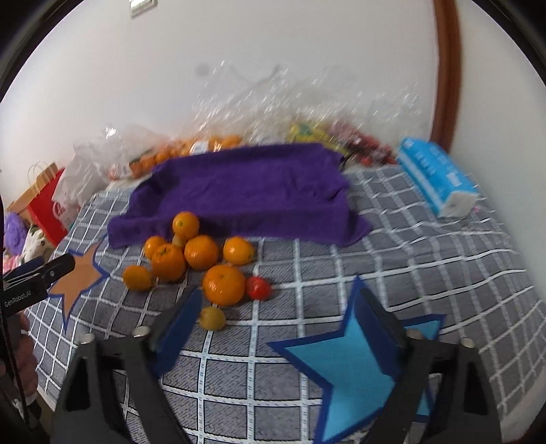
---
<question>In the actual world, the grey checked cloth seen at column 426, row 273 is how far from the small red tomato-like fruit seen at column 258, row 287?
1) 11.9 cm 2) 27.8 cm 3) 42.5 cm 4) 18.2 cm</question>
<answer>4) 18.2 cm</answer>
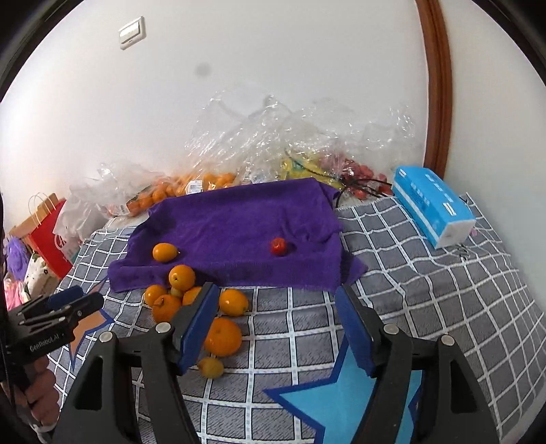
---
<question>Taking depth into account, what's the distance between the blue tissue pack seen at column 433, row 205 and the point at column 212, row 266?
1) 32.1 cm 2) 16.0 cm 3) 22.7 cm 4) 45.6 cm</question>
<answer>1) 32.1 cm</answer>
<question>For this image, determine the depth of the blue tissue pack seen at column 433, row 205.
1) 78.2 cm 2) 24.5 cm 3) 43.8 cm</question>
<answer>2) 24.5 cm</answer>
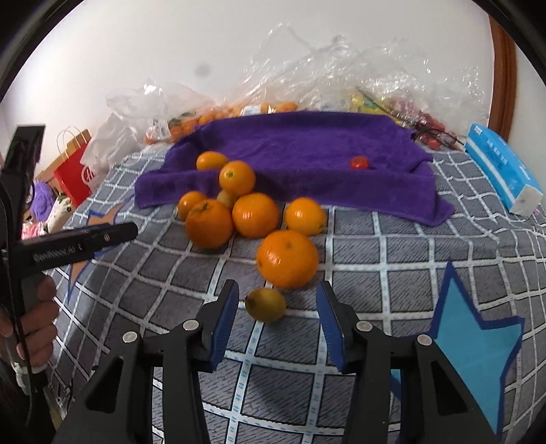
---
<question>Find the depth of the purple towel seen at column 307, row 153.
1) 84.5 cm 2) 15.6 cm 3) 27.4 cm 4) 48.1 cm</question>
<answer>3) 27.4 cm</answer>
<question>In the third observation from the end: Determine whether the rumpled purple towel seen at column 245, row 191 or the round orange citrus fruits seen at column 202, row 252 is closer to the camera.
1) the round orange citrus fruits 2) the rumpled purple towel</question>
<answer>1) the round orange citrus fruits</answer>
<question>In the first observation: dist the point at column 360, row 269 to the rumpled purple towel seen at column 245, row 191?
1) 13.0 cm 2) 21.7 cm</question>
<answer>2) 21.7 cm</answer>
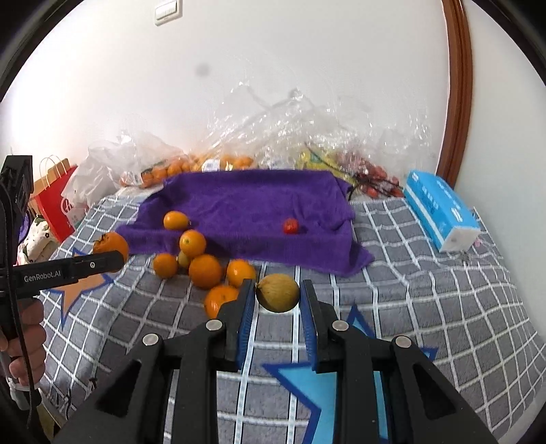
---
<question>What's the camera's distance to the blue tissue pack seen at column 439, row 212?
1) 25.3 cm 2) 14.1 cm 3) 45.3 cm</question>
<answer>1) 25.3 cm</answer>
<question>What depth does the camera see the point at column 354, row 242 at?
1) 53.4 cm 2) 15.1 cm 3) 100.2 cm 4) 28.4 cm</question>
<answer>4) 28.4 cm</answer>
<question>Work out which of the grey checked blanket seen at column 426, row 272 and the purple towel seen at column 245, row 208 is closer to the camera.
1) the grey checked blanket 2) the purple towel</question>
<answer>1) the grey checked blanket</answer>
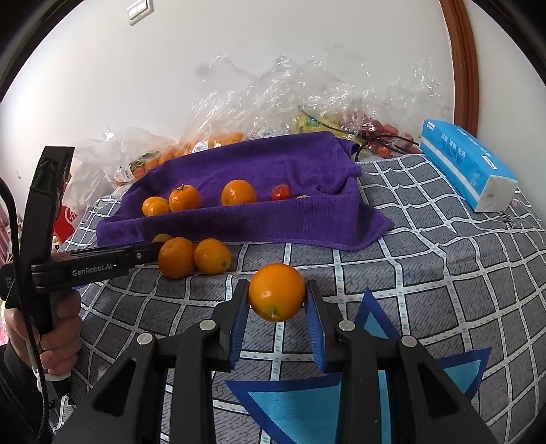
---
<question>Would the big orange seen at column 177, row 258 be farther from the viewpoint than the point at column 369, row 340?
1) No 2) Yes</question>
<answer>2) Yes</answer>
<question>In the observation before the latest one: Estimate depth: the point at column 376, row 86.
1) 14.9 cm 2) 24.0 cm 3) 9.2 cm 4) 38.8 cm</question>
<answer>4) 38.8 cm</answer>
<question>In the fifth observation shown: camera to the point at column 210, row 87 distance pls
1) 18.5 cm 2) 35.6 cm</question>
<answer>2) 35.6 cm</answer>
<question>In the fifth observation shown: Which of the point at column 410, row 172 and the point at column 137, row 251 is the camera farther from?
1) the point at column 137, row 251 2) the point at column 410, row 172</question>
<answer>2) the point at column 410, row 172</answer>
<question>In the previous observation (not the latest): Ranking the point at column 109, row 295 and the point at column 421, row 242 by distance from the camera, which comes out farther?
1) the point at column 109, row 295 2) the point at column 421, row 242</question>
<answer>2) the point at column 421, row 242</answer>
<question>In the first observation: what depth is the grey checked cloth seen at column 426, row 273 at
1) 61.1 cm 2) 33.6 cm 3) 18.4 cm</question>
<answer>3) 18.4 cm</answer>
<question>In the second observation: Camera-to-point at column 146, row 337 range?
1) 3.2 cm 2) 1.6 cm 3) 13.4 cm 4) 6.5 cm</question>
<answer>4) 6.5 cm</answer>
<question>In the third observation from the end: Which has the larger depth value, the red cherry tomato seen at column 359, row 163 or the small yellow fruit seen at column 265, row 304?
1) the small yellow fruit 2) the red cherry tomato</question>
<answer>2) the red cherry tomato</answer>
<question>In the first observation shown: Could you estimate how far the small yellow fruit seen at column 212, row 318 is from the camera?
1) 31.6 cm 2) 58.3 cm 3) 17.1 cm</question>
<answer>3) 17.1 cm</answer>
